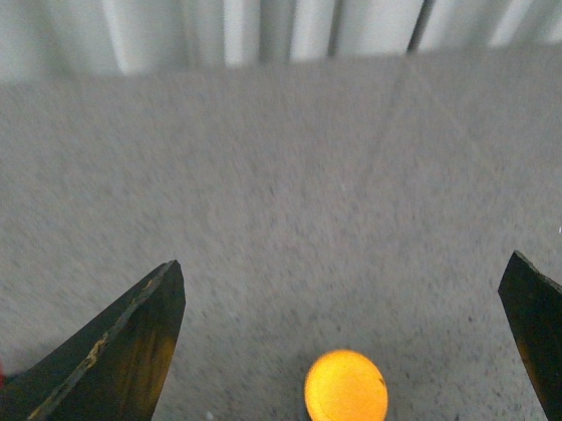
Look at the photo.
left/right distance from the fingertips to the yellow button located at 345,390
Maybe 11 mm right.

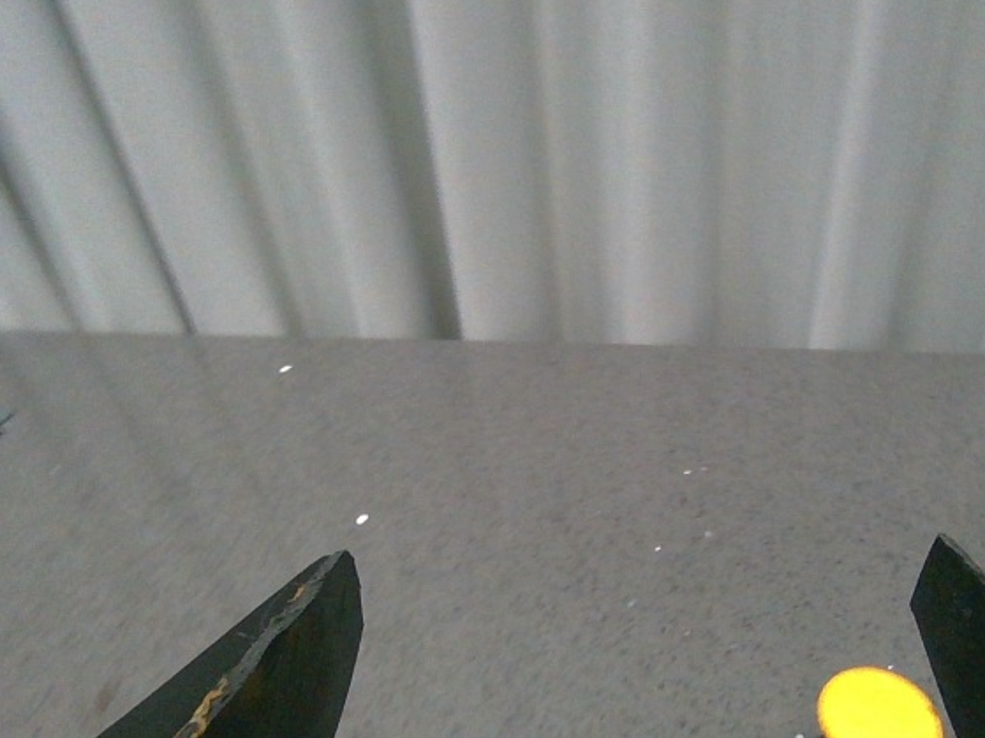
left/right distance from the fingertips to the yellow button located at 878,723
Maybe 93 mm right.

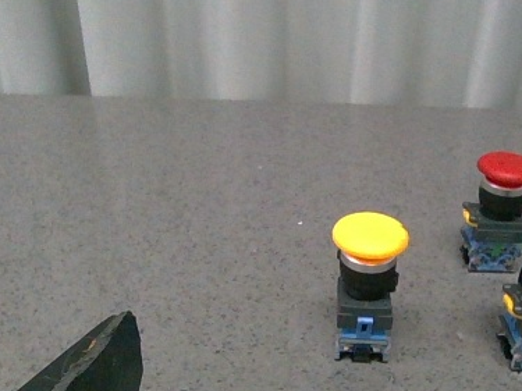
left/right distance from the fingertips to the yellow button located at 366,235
Maybe 24 mm right.

